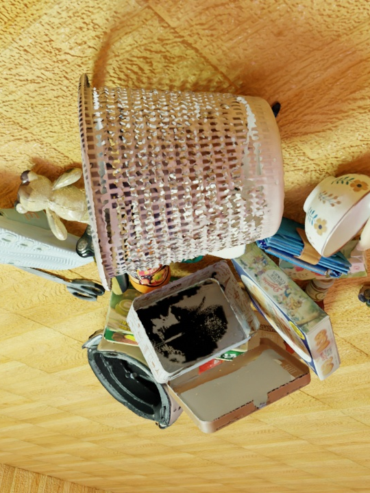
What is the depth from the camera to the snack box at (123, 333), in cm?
106.8
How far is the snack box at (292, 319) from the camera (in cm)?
95.3
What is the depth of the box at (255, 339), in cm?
116.7
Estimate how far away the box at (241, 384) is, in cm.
94.6
